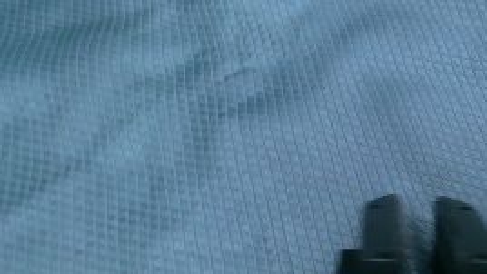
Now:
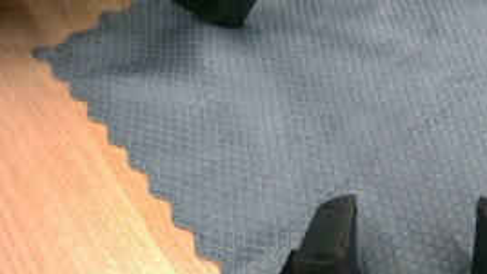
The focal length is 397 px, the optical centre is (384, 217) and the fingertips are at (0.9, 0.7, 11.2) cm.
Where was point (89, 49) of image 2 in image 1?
out of view
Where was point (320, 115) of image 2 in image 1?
[46, 94]
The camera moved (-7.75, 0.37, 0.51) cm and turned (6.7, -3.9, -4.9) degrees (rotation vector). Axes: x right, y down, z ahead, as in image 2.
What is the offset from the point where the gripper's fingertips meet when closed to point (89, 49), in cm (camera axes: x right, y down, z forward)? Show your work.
Same point in image 1: out of view, so can't triangulate
Depth by eye ≈ 14.8 cm
Right of the camera = (x − centre x) × depth / focal length = (89 − 384) × 14.8 / 397 = -11.0 cm
Down from the camera = (y − centre y) × depth / focal length = (49 − 217) × 14.8 / 397 = -6.3 cm
Offset = (right, down, depth) − fingertips = (-11.0, -6.3, 14.8) − (0.9, 0.7, 11.2) = (-11.9, -7.0, 3.6) cm
If I closed now, would that point be between the fingertips? no
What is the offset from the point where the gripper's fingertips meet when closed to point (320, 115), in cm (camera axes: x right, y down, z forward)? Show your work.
Same point in image 1: (46, 94)
Lens distortion: small
With the camera's turn undone = (46, 94) rotated by (-6.7, 3.9, 4.9) degrees = (108, 123)
Parallax in x = 108 − 320 = -212 px
Pixels from centre = 108 − 384 = -276 px
Depth = (focal length × move right − pixels from centre × move ahead) / parallax = (397 × (-7.75) − (-276) × 0.51) / (-212) = (-3076.75 − (-140.76)) / (-212) = -2935.99 / (-212) = 13.8 cm
Right of the camera = (x − centre x) × depth / focal length = (320 − 384) × 13.8 / 397 = -2.2 cm
Down from the camera = (y − centre y) × depth / focal length = (115 − 217) × 13.8 / 397 = -3.5 cm
Offset = (right, down, depth) − fingertips = (-2.2, -3.5, 13.8) − (0.9, 0.7, 11.2) = (-3.1, -4.2, 2.6) cm
If I closed now, would that point be between the fingertips? no
